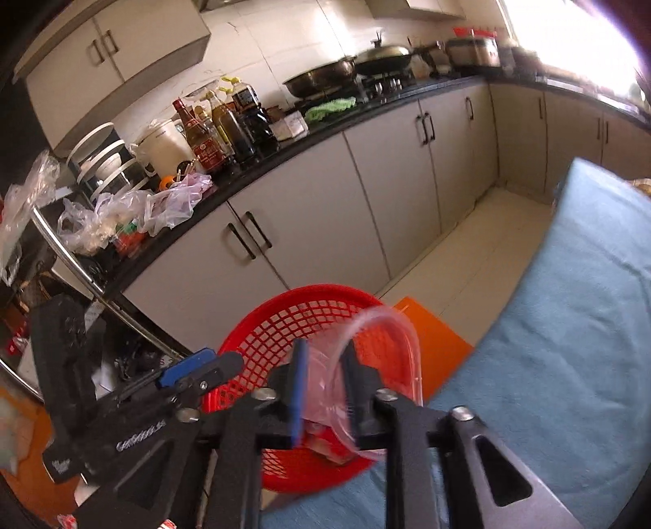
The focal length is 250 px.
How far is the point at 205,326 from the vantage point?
2.312ft

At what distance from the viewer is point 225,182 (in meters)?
0.564

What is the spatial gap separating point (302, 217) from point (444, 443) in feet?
2.290

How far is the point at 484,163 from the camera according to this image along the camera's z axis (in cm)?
109.1

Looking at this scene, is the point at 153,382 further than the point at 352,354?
Yes

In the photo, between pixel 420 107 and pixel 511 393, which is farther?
pixel 420 107

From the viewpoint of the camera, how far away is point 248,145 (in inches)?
23.84

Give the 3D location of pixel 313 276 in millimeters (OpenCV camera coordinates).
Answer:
(-25, -16, 838)

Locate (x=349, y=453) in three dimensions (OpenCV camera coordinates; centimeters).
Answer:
(2.0, 11.9, 14.3)

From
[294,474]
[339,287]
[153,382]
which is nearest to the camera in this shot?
[294,474]

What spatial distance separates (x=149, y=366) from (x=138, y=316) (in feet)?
0.584

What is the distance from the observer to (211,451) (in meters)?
0.064

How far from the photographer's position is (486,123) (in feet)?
3.128

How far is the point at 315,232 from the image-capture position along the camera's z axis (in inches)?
29.96

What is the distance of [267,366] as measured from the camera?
296 mm

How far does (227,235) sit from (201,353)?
0.470m

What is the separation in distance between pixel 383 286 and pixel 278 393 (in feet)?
3.401
